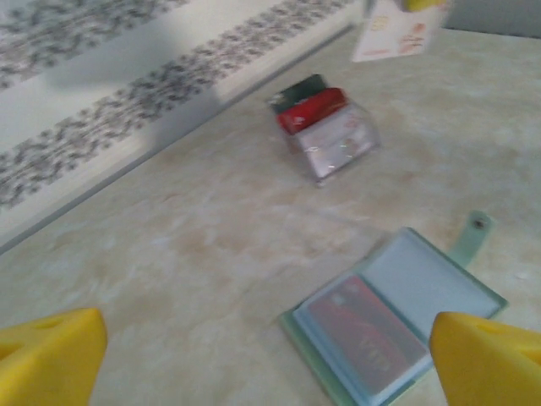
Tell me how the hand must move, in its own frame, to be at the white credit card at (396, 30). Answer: Right by 90 millimetres / up by 81 millimetres / forward by 195 millimetres
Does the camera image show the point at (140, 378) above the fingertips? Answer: No
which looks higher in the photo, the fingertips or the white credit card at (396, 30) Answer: The white credit card at (396, 30)
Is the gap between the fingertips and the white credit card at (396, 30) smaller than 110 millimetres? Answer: No
